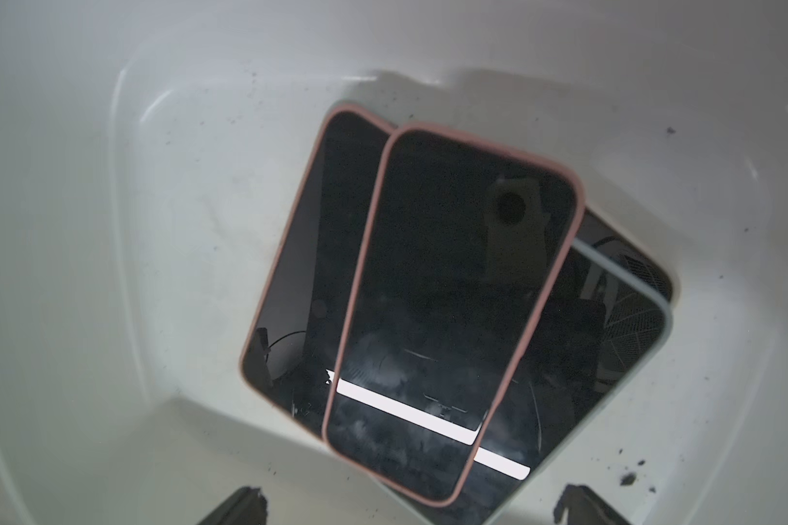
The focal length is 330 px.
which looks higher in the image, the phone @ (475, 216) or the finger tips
In the image, the phone @ (475, 216) appears higher than the finger tips.
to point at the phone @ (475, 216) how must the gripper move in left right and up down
You'd go 2.3 cm right and 5.9 cm up.
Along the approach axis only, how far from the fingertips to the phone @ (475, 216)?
Around 6.4 cm forward.
